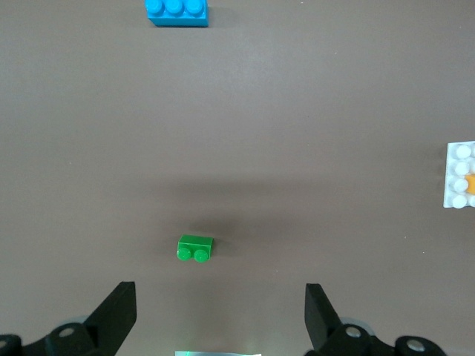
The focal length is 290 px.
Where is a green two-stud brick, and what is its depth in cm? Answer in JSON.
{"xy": [197, 248], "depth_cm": 54.2}
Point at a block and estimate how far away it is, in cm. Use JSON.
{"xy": [164, 12], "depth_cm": 45.4}
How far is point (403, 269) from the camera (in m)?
0.594
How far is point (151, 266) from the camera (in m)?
0.596
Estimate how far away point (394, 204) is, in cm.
56.1
